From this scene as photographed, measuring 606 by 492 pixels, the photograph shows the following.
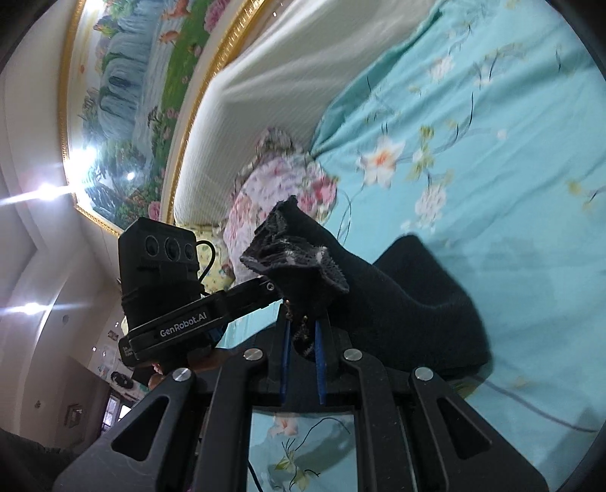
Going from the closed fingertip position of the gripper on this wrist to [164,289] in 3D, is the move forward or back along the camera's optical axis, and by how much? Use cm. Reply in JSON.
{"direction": "forward", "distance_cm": 3.0}

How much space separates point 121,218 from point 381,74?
66.80 inches

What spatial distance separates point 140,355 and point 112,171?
1400mm

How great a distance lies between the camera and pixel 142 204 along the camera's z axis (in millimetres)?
1139

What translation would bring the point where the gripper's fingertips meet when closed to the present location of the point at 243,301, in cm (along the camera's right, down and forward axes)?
(-3.5, -0.7, 0.2)

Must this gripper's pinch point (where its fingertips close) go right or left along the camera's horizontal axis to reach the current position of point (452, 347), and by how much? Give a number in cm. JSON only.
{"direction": "right", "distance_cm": 9.8}

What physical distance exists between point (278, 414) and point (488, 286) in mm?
301

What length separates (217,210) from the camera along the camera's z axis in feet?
2.474

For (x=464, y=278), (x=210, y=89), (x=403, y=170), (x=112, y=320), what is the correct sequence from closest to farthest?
(x=464, y=278)
(x=403, y=170)
(x=210, y=89)
(x=112, y=320)

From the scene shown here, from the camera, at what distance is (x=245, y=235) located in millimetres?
611

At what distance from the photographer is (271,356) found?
0.083m

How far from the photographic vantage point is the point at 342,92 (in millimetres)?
427

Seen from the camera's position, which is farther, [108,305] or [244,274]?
[108,305]

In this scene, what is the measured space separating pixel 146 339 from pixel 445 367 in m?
0.191

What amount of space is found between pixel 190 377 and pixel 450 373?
0.494 ft

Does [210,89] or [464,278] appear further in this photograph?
[210,89]

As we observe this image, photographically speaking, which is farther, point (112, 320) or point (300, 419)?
point (112, 320)

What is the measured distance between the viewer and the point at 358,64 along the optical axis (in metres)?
0.378

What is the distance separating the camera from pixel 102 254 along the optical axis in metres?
1.787

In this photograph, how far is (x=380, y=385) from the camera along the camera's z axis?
0.066 m

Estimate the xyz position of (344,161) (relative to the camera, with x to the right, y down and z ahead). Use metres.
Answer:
(0.085, -0.175, 0.430)

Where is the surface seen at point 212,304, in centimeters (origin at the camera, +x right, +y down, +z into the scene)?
(-4.9, 3.0, 12.1)

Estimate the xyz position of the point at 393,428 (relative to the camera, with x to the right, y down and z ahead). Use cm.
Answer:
(2.6, 5.1, 4.8)

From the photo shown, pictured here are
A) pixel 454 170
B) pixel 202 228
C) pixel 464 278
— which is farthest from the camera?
pixel 202 228

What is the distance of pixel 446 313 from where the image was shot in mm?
131

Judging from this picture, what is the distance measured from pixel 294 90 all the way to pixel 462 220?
471mm

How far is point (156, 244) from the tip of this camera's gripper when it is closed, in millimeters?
130
